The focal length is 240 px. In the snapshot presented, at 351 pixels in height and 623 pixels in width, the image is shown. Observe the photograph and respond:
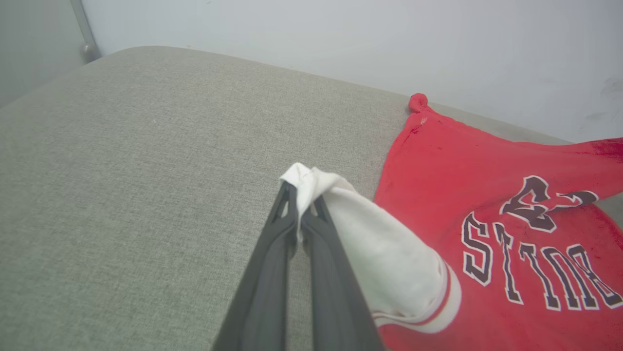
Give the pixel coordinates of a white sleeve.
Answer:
(350, 229)

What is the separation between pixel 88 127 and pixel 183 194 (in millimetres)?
142

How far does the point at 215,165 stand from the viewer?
0.735 ft

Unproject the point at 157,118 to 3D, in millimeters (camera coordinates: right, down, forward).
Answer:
(-168, -54, 260)

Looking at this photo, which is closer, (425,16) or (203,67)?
(203,67)

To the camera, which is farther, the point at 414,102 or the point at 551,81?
the point at 551,81

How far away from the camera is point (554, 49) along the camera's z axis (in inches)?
20.63

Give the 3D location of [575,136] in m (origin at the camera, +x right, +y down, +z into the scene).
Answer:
(0.778, -0.092, 0.656)

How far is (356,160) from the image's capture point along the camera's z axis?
0.872 feet

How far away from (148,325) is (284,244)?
0.133 metres

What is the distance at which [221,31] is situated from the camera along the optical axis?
1.928 ft

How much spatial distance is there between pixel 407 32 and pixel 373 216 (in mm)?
582

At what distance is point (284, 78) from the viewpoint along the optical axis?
400mm

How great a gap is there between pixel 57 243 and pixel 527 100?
2.975 feet

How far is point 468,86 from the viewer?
60.1cm

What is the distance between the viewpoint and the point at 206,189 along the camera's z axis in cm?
20.4

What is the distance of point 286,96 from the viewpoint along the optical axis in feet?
1.136

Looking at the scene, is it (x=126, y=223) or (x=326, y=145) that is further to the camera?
(x=326, y=145)
